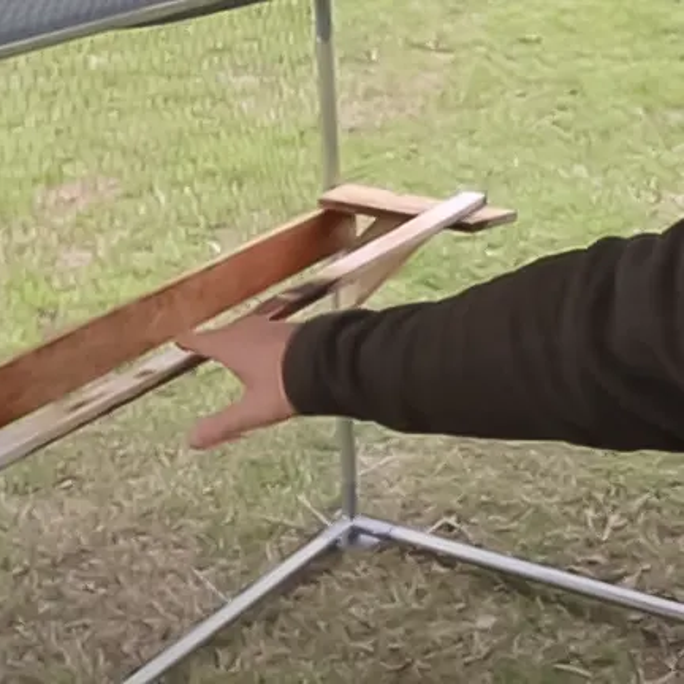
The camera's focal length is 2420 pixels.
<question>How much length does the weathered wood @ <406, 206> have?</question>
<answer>27 centimetres</answer>
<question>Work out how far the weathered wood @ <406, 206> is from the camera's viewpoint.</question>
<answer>336 centimetres</answer>
